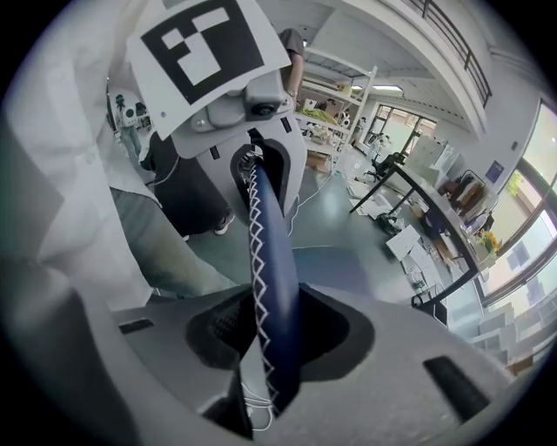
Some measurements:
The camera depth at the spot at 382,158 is 109.6 in.
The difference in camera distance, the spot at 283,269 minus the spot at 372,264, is -38.8 in.
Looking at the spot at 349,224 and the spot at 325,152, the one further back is the spot at 325,152.
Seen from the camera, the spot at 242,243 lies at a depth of 40.0 in.
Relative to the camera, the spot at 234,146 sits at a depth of 3.9 in.
